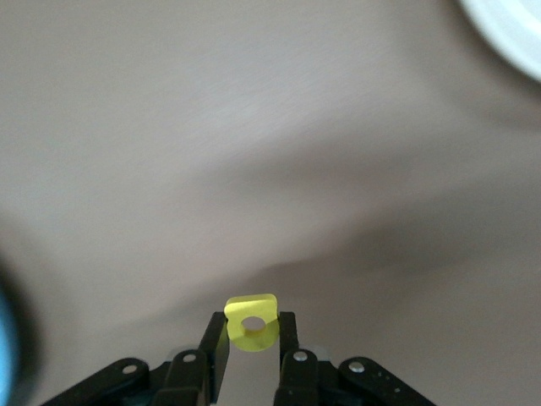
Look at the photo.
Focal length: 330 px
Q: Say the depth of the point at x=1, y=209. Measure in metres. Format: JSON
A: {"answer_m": 0.214}
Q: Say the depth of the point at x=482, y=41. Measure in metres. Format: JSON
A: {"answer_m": 0.171}
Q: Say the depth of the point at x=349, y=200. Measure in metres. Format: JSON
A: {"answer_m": 0.195}
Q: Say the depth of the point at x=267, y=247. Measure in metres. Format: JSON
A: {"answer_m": 0.206}
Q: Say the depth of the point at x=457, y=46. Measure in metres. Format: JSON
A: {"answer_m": 0.172}
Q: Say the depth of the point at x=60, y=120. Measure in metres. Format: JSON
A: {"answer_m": 0.197}
